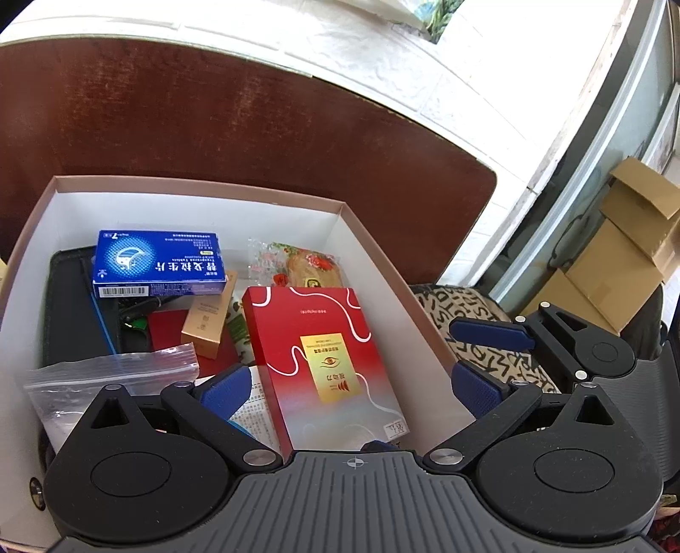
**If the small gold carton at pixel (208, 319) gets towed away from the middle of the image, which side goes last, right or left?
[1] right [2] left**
1

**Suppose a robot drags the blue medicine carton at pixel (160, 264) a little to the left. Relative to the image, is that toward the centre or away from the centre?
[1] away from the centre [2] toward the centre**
1

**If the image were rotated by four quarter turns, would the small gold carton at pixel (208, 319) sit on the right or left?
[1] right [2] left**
2

